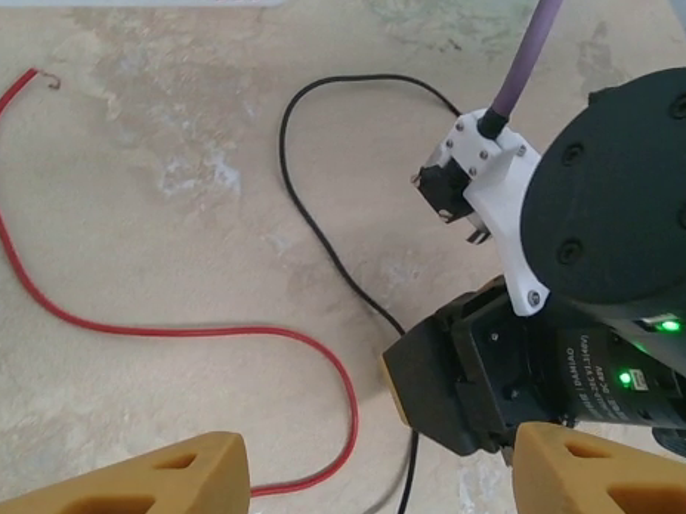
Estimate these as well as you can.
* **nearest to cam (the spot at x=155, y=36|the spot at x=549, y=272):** the spot at x=549, y=272
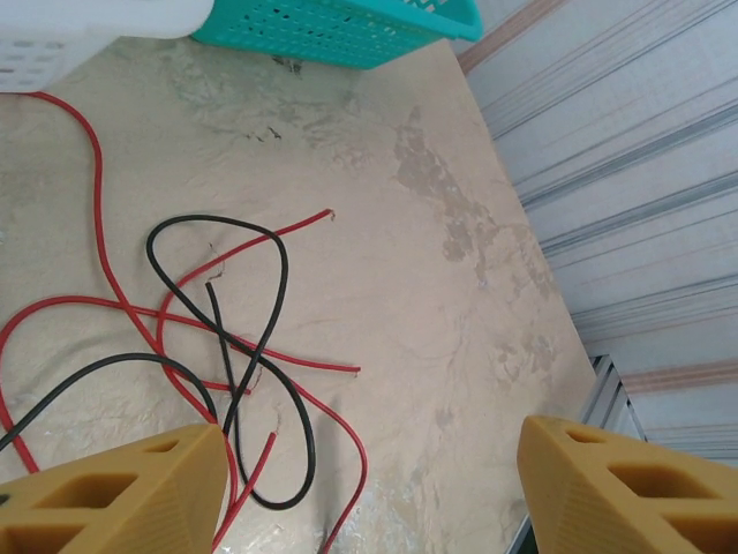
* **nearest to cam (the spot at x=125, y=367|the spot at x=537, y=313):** the spot at x=125, y=367
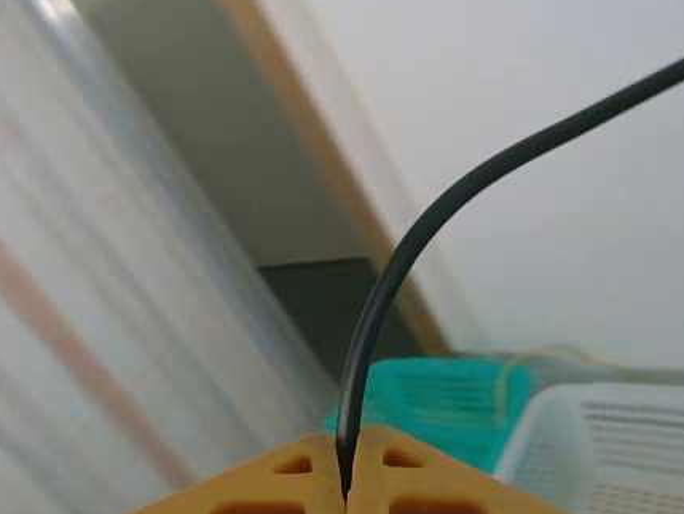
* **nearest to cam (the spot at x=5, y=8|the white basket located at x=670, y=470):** the white basket located at x=670, y=470
